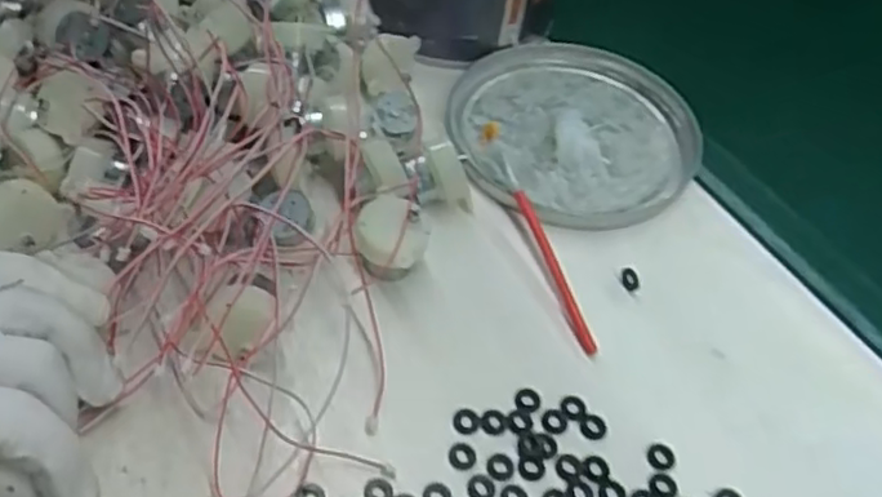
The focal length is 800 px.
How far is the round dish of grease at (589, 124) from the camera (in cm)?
43.2
